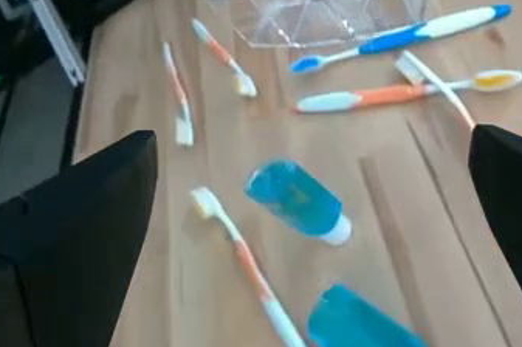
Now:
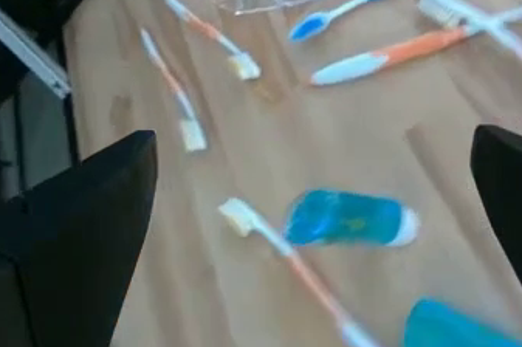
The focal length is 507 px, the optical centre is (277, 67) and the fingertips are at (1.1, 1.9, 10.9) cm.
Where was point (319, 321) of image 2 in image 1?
[249, 296]
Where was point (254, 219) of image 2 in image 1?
[217, 206]
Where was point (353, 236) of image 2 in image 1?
[298, 208]
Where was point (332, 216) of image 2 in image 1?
[285, 178]
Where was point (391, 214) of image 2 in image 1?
[332, 207]
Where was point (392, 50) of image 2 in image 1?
[366, 93]
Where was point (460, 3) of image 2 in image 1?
[427, 69]
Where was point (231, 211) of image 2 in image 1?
[199, 196]
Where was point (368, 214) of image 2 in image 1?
[314, 195]
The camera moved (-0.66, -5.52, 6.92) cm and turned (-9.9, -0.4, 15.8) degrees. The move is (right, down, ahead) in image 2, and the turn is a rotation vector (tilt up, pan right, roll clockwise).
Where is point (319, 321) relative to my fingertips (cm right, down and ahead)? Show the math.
Match in image 1: (249, 296)
Lens distortion: small
Corrected for the turn = (249, 296) rotated by (9.9, 0.4, -15.8) degrees = (302, 197)
Parallax in y = 197 - 321 = -124 px
Pixels from centre = 197 - 67 = 130 px
Depth = (focal length * move down - pixels from centre * move ahead) / parallax = (507 * (-5.52) - 130 * 6.92) / (-124) = (-2798.64 - 899.6) / (-124) = -3698.24 / (-124) = 29.8 cm
Right of the camera ~ 2.5 cm
Down from the camera ~ 15.1 cm
From the fingertips = (right, down, depth) - fingertips = (2.5, 15.1, 29.8) - (1.1, 1.9, 10.9) = (1.4, 13.2, 18.9) cm
If I closed now, would that point be between the fingertips? no
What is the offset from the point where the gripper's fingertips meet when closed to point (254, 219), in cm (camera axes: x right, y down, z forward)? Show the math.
Match in image 1: (217, 206)
Lens distortion: small
Corrected for the turn = (217, 206) rotated by (9.9, 0.4, -15.8) degrees = (249, 126)
Parallax in y = 126 - 219 = -93 px
Pixels from centre = 126 - 67 = 59 px
Depth = (focal length * move down - pixels from centre * move ahead) / parallax = (507 * (-5.52) - 59 * 6.92) / (-93) = (-2798.64 - 408.28) / (-93) = -3206.92 / (-93) = 34.5 cm
Right of the camera = (x - centre x) * depth / focal length = (254 - 277) * 34.5 / 507 = -1.6 cm
Down from the camera = (y - centre y) * depth / focal length = (219 - 67) * 34.5 / 507 = 10.3 cm
From the fingertips = (right, down, depth) - fingertips = (-1.6, 10.3, 34.5) - (1.1, 1.9, 10.9) = (-2.7, 8.4, 23.6) cm
If I closed now, would that point be between the fingertips? no
